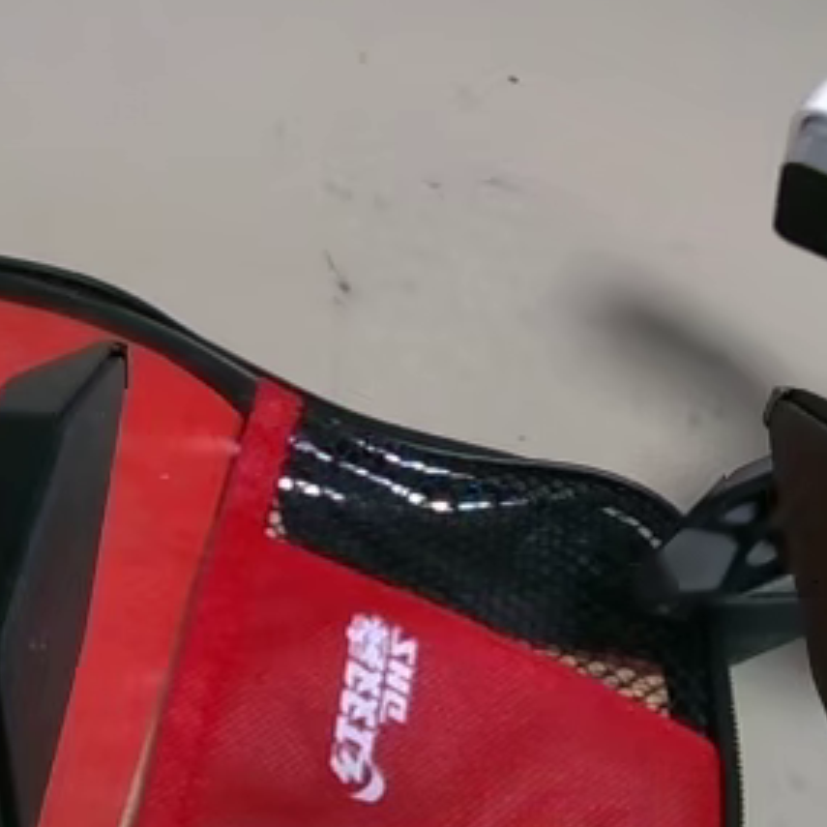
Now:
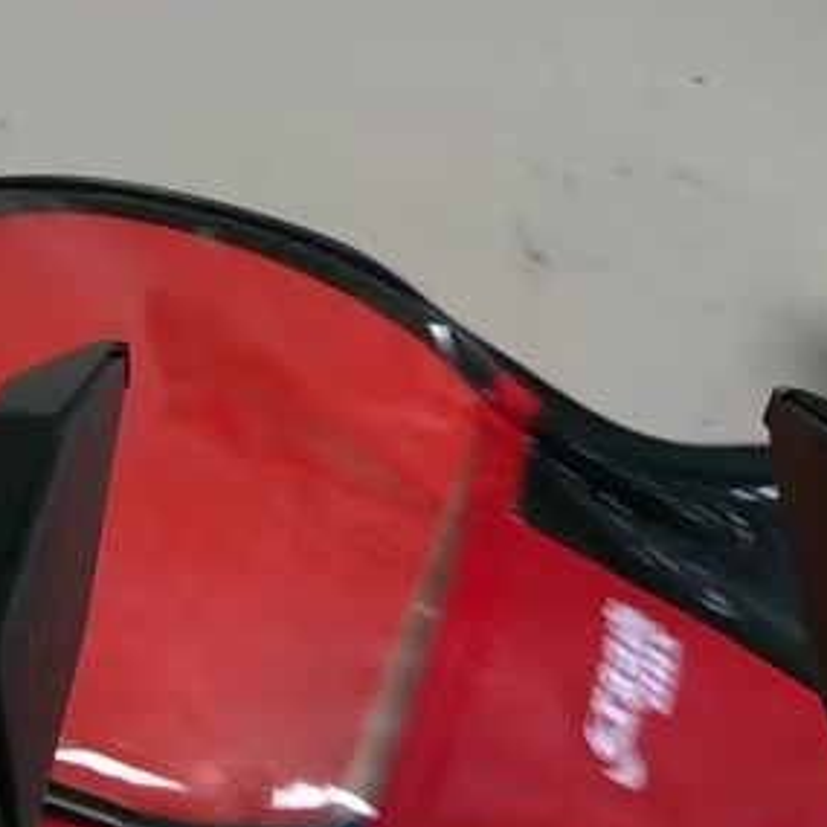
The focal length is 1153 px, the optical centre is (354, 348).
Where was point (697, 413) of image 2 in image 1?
[512, 430]
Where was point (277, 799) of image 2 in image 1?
out of view
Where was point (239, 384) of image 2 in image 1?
out of view
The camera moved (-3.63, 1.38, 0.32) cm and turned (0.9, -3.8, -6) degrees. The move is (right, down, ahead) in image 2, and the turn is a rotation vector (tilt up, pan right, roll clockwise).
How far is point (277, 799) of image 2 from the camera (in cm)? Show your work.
Match in image 1: out of view, so can't triangulate
Depth ≈ 19.5 cm
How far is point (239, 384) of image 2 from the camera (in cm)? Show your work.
Match in image 1: out of view, so can't triangulate
Depth ≈ 25.7 cm
